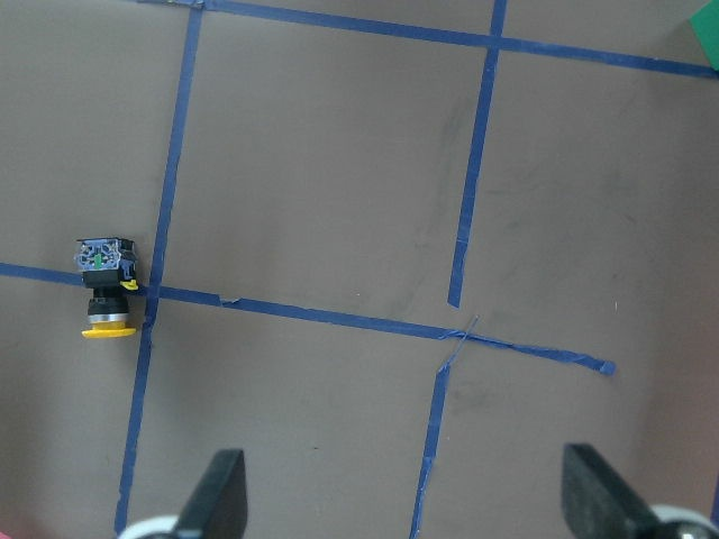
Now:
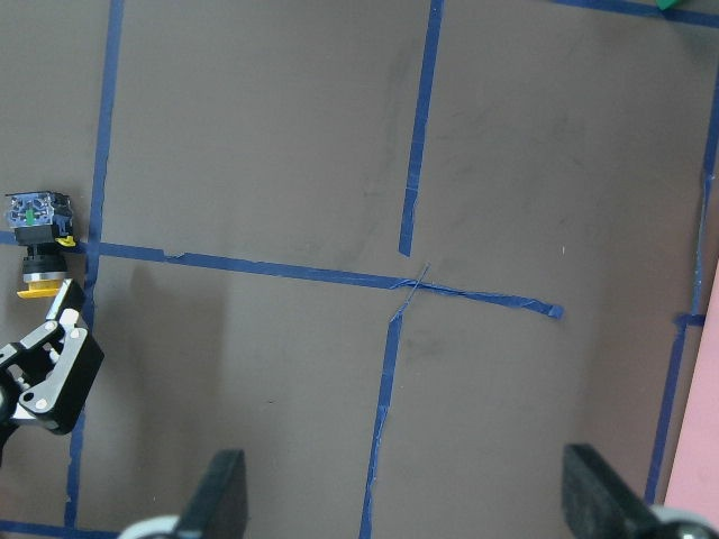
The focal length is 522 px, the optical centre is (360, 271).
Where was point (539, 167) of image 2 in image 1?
[591, 223]
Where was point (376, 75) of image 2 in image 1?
[430, 132]
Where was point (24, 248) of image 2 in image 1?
[90, 291]
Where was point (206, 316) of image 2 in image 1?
[257, 360]
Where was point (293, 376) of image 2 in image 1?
[340, 423]
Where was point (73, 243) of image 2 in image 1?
[136, 286]
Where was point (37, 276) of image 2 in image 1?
[101, 318]
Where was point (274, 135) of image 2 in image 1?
[329, 187]
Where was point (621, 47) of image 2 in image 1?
[674, 106]
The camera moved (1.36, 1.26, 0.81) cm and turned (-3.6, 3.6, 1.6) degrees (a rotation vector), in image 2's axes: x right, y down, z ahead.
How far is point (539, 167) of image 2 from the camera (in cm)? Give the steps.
Same point in image 1: (591, 223)
Lens distortion: small
With the camera's turn undone = (591, 223) rotated by (3.6, -3.6, -1.6) degrees = (553, 185)
Disparity in y = 185 − 167 = 18 px
Pixels from centre = 185 − 271 = -86 px
Depth = (focal length × move down − pixels from centre × move ahead) / disparity = (522 × 1.26 − (-86) × 0.81) / 18 = (657.72 − (-69.66)) / 18 = 727.38 / 18 = 40.4 cm
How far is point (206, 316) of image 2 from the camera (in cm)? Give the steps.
Same point in image 1: (257, 360)
Lens distortion: small
With the camera's turn undone = (257, 360) rotated by (3.6, -3.6, -1.6) degrees = (226, 331)
Disparity in x = 226 − 206 = 20 px
Pixels from centre = 226 − 360 = -134 px
Depth = (focal length × move right − pixels from centre × move ahead) / disparity = (522 × 1.36 − (-134) × 0.81) / 20 = (709.92 − (-108.54)) / 20 = 818.46 / 20 = 40.9 cm
